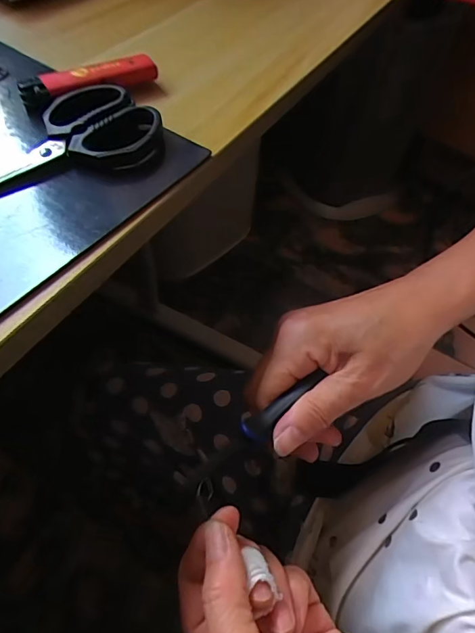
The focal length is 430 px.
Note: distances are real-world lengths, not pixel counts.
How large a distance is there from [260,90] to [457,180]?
4.430ft

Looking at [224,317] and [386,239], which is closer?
[224,317]

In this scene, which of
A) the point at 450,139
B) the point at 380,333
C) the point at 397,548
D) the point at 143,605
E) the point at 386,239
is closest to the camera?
the point at 380,333

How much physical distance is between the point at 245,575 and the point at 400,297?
6.38 inches

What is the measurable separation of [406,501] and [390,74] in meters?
1.013

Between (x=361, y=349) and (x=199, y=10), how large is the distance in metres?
0.273

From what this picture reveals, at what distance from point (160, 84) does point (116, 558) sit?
857mm

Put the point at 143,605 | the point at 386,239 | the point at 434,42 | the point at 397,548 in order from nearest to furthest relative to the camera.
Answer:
the point at 397,548, the point at 143,605, the point at 434,42, the point at 386,239

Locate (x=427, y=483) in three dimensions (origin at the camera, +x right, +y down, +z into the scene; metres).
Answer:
(0.119, 0.104, 0.270)

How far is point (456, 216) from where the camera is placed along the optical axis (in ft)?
4.713

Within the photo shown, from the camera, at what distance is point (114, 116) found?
0.224m

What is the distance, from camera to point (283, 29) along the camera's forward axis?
336 mm

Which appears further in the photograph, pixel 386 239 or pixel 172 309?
pixel 386 239

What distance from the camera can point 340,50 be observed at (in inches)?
12.88

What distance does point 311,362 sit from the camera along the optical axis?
23.8 cm

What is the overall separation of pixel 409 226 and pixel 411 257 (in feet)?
0.508

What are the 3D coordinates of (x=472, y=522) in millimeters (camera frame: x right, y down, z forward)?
(130, 114, 240)

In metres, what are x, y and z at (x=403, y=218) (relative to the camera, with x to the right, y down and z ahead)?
(0.568, -0.334, 1.483)

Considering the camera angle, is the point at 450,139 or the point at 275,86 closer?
the point at 275,86

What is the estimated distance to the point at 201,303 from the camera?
3.942 ft

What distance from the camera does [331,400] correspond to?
23.2 cm

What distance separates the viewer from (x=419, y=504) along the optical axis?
265 millimetres

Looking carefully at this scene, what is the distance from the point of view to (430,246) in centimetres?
143.4
